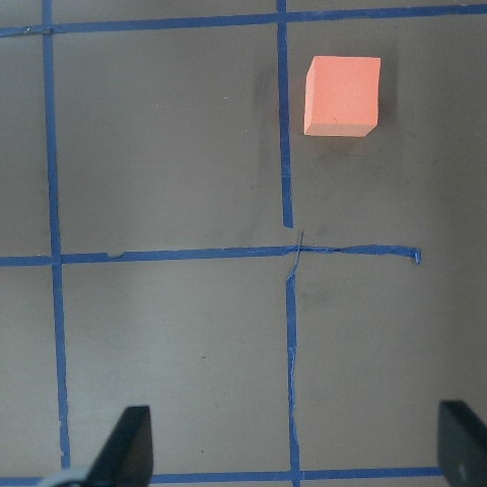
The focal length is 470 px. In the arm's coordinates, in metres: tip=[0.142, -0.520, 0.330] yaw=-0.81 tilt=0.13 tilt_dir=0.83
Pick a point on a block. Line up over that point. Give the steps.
Block: at (341, 100)
Where the gripper would land: (274, 309)
Offset right in the image ≈ 0.063 m
Offset up in the image ≈ 0.194 m
Image right, in the arm's axes = (cos(yaw), sin(yaw)) = (cos(-0.81), sin(-0.81)) = (0.689, -0.724)
Image up, in the arm's axes = (-sin(yaw), cos(yaw)) = (0.724, 0.689)
Move = offset right × image right + offset up × image up = 0.063 × (0.689, -0.724) + 0.194 × (0.724, 0.689) = (0.184, 0.088) m
Target = tip + move = (0.142, -0.520) + (0.184, 0.088) = (0.326, -0.432) m
Length of the move = √(0.184² + 0.088²) = 0.204 m
Lined up to begin with (within 0.02 m)? 0.204 ≥ 0.02, so no
